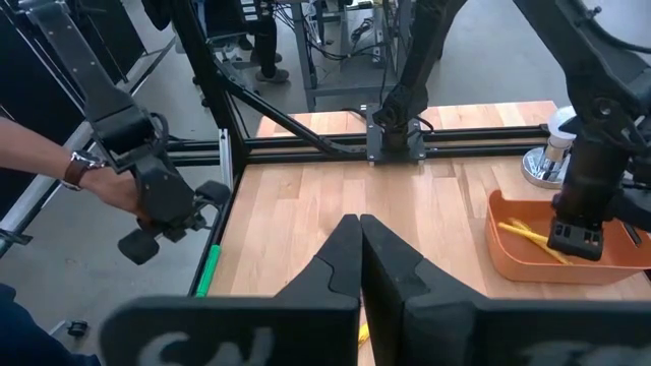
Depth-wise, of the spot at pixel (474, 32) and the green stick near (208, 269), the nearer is the green stick near (208, 269).
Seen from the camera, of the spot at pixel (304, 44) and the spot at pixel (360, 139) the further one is the spot at pixel (304, 44).
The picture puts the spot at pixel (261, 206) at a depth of 68.5 cm.
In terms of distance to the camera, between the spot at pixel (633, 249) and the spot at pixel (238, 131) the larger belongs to the spot at pixel (238, 131).
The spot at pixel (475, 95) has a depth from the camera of 217.0 cm.
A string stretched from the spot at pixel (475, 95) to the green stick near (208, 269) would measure 213.5 cm.
